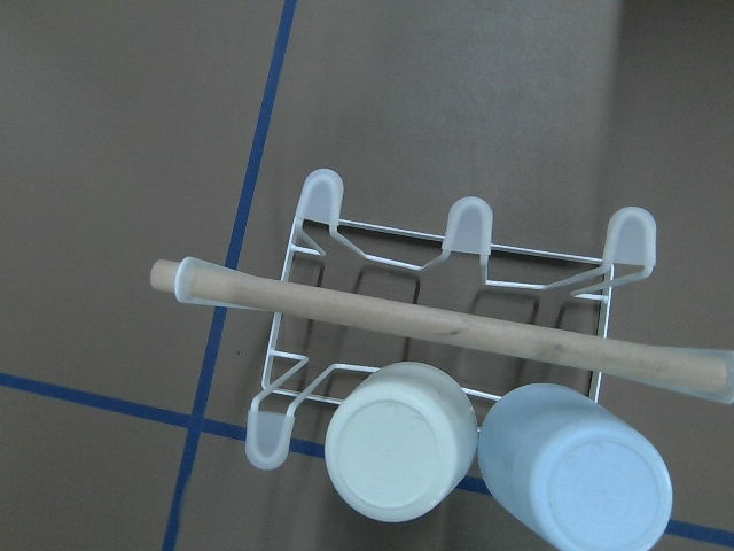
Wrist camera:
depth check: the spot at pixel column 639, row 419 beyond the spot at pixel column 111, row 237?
no
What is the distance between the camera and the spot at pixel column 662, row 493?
approximately 0.209 m
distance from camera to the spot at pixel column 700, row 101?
approximately 0.383 m
